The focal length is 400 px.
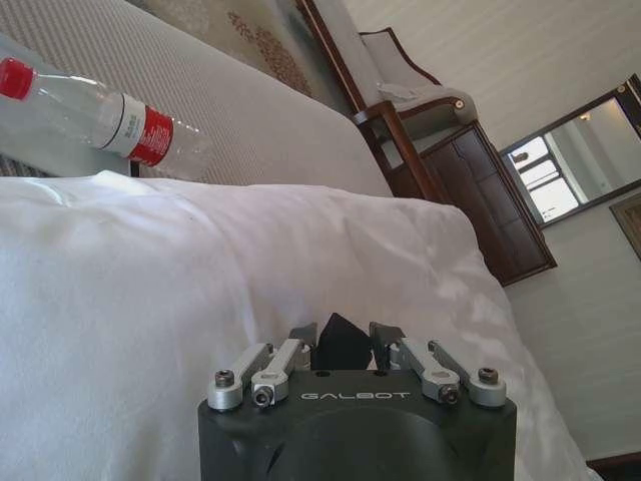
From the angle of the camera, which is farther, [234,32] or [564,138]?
[564,138]

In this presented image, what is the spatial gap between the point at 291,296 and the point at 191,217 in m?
0.07

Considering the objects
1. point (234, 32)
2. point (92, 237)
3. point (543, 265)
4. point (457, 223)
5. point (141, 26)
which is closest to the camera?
point (92, 237)

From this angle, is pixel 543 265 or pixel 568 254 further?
pixel 568 254

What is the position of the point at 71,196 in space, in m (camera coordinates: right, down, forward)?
(-0.117, -0.023, 0.183)

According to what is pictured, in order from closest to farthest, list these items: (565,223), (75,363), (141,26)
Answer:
(75,363) < (141,26) < (565,223)

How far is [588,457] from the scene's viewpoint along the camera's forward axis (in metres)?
3.10

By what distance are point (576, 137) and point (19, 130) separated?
11.237ft

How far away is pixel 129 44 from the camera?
22.11 inches

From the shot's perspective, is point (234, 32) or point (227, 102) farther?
point (234, 32)

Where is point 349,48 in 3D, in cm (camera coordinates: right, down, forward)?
(19.0, -142.9, 284.7)

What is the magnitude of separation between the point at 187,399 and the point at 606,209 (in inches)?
138.51

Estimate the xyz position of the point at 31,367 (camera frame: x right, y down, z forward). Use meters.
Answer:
(-0.084, 0.035, 0.113)

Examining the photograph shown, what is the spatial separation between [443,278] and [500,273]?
2.37 metres

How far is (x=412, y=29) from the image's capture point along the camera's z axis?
334.7cm

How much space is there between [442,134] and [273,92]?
2.51 meters

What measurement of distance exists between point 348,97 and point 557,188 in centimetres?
175.1

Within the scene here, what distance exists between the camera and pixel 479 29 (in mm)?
3141

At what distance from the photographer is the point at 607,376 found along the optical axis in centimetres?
300.7

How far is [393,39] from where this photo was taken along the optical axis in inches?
131.22

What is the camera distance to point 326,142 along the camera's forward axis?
3.648 feet

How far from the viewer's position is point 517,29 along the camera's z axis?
3033 millimetres

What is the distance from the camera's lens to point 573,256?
9.930 ft
